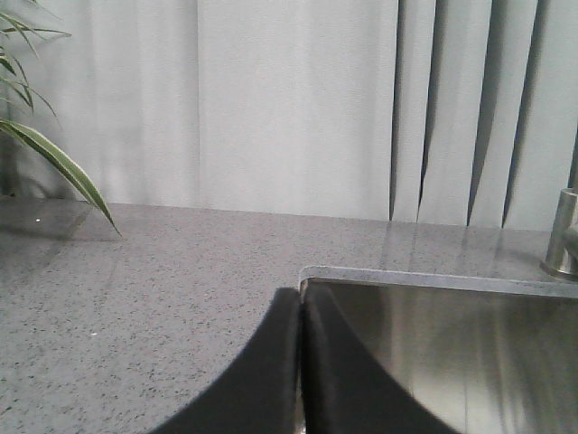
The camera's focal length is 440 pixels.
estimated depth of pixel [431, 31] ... 568 millimetres.
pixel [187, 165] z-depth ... 643 millimetres.
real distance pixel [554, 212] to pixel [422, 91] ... 250 millimetres.
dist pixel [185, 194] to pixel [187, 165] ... 45 millimetres.
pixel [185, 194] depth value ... 656 millimetres.
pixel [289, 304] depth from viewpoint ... 104 millimetres.
